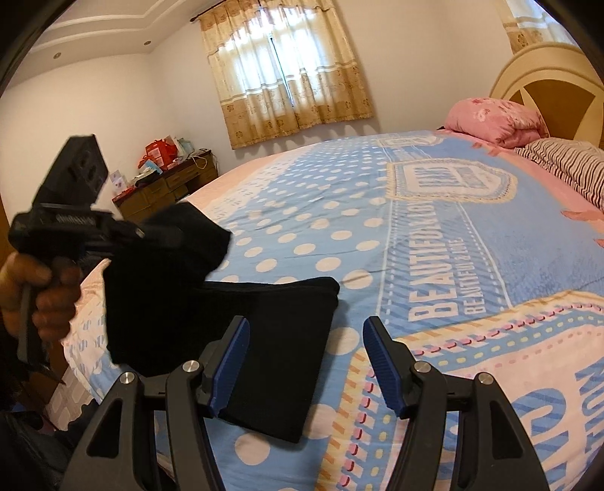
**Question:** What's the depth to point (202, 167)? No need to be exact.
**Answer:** Approx. 2.3 m

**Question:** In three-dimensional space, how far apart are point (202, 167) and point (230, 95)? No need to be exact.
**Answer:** Approx. 0.9 m

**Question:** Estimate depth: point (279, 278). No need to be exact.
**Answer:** Approx. 0.3 m

